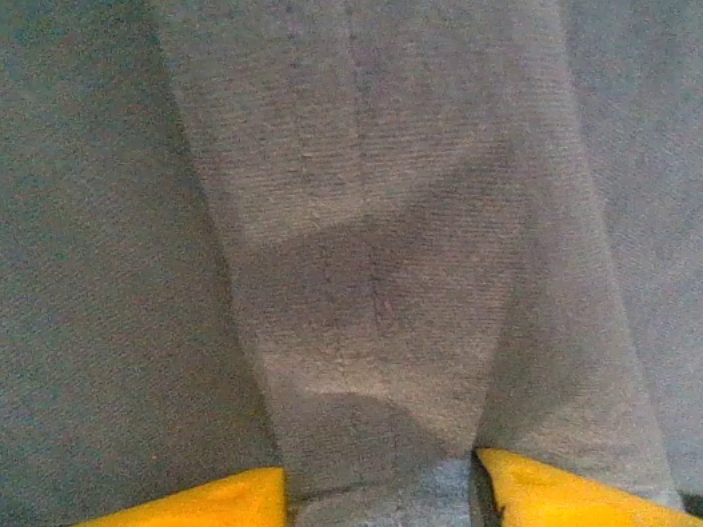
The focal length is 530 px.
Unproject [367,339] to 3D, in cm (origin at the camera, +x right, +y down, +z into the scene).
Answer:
(0.2, 1.2, 8.0)

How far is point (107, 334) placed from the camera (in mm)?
84

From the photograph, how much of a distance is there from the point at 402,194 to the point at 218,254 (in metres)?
0.031

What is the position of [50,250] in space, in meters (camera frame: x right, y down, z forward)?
(-0.043, -0.002, 0.077)

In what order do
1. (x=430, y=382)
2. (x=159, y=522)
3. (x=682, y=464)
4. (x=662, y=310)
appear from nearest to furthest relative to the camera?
1. (x=159, y=522)
2. (x=430, y=382)
3. (x=662, y=310)
4. (x=682, y=464)

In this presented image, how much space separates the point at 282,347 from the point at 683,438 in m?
0.117

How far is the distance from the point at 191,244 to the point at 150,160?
0.014 m

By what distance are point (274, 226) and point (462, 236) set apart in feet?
0.090

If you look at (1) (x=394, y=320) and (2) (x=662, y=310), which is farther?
(2) (x=662, y=310)

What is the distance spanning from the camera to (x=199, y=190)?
0.256 feet

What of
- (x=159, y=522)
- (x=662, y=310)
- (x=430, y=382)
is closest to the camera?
(x=159, y=522)

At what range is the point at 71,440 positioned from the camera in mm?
90

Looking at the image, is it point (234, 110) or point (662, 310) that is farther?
point (662, 310)

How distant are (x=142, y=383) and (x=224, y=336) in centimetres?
1.6

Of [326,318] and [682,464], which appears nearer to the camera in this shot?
[326,318]

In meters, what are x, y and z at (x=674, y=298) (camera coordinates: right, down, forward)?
(0.071, 0.008, 0.111)

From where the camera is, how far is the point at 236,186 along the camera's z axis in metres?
0.072

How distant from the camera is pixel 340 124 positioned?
69 mm

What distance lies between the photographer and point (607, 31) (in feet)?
0.272

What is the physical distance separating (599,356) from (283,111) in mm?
69

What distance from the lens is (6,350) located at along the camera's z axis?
81 millimetres

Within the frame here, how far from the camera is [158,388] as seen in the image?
9.0 cm

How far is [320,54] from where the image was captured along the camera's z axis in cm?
6.6
